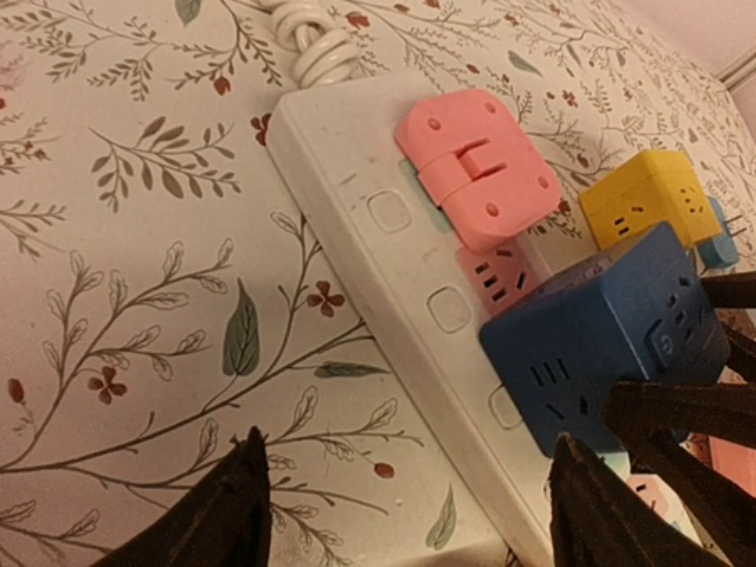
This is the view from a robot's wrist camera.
- If this photo were rotated 90 degrees clockwise, would the dark blue plug block located at (x=628, y=313) end up nearer the bottom or top?
= bottom
- Would sliding the yellow cube located at (x=653, y=188) leftward in the image start closing the horizontal gap to the white power strip?
= yes
- If a portrait-mode effect kept the foreground crisp and blurred the background, which of the yellow cube located at (x=653, y=188) or the dark blue plug block located at (x=628, y=313) would end up blurrier?
= the yellow cube
- Should someone who says the dark blue plug block located at (x=628, y=313) appears left of the gripper in the wrist camera view be corrected?
= yes
- Should someone who says the yellow cube located at (x=653, y=188) appears left of the gripper in the wrist camera view be corrected?
= yes
- If the photo is revealed on screen with a downward wipe, which of the yellow cube located at (x=653, y=188) or the dark blue plug block located at (x=628, y=313) shows up first?
= the yellow cube
